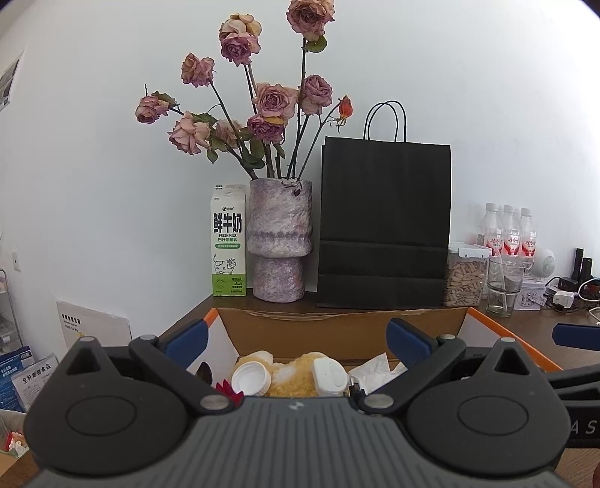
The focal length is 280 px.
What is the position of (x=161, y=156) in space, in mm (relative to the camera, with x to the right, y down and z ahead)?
(-358, -248, 644)

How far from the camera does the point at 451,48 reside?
508 mm

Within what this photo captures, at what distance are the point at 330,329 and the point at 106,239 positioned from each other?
2.425ft

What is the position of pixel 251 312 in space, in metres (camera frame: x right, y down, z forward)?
(-0.053, 0.071, 0.318)

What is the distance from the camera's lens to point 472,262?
0.491m

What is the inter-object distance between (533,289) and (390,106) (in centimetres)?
52.1

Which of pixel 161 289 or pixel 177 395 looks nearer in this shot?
pixel 177 395

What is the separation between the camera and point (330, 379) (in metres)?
0.170

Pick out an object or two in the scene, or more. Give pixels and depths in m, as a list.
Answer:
- white cap (250, 378): 0.189 m
- black paper bag (384, 225): 0.506 m
- cardboard box (338, 330): 0.320 m
- milk carton (229, 244): 0.560 m
- white plastic gadget (330, 376): 0.172 m
- yellow plush toy (296, 375): 0.186 m

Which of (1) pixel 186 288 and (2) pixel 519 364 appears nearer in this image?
(2) pixel 519 364

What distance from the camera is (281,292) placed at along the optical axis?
1.807 feet

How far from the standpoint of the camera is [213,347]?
0.270m

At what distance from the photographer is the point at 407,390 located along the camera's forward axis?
63 mm

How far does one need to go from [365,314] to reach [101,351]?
28.7 centimetres

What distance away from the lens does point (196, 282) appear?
2.250 feet

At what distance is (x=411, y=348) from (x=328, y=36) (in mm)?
721

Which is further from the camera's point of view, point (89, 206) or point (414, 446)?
point (89, 206)

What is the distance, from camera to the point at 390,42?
1.730 ft
